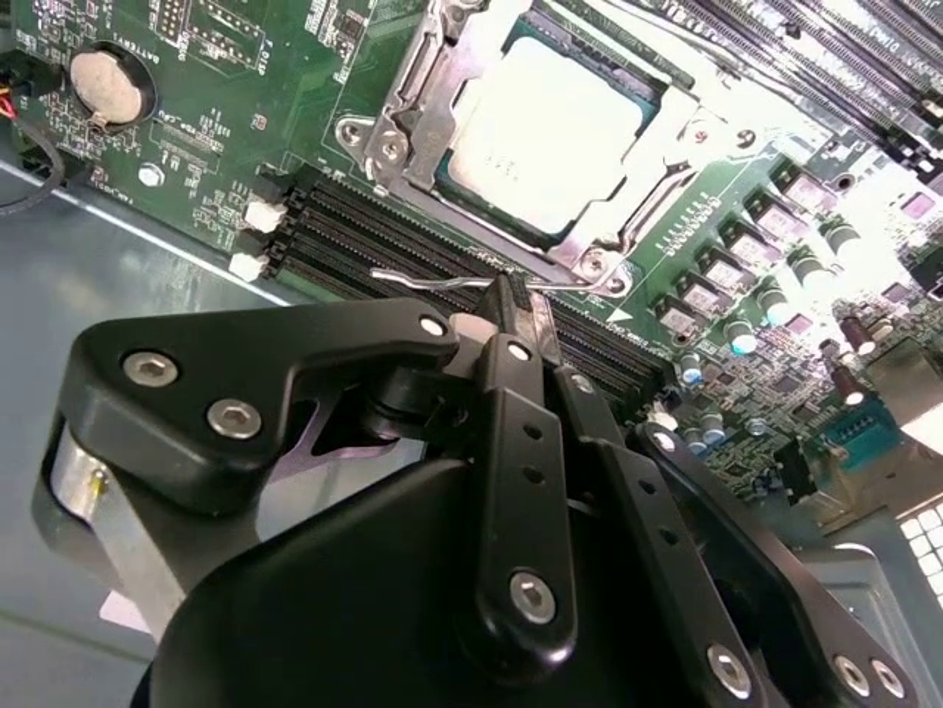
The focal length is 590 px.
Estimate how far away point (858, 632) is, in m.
0.090
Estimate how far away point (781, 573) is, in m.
0.095
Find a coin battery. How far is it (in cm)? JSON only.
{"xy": [112, 84], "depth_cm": 16.4}
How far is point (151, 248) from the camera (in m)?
0.193
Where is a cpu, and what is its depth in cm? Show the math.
Location: (548, 127)
Endpoints: (476, 95), (615, 187)
Apparent size = √((615 - 476)² + (187 - 95)²) = 167 px
True size ≈ 4.6 cm
Depth = focal length · true size / apparent size = 590 · 4.6 / 167 = 16.3 cm
